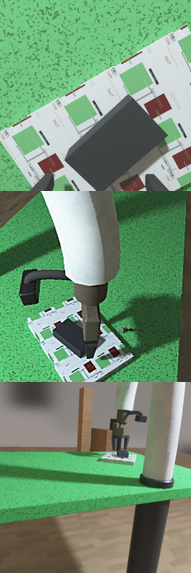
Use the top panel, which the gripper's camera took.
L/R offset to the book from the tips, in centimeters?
Right by 5.7 cm
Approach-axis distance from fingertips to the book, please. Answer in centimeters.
2.2 cm
